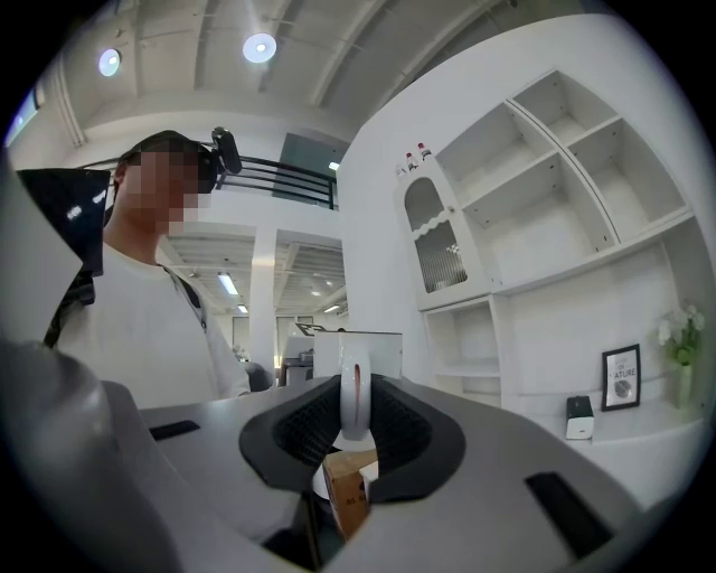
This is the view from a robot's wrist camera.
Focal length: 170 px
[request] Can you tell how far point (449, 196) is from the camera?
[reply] 0.56 meters
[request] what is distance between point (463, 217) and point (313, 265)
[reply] 2.92 meters
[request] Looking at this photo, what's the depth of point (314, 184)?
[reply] 2.40 meters
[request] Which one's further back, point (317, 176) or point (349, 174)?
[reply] point (317, 176)
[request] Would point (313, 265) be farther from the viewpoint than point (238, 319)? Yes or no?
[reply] no
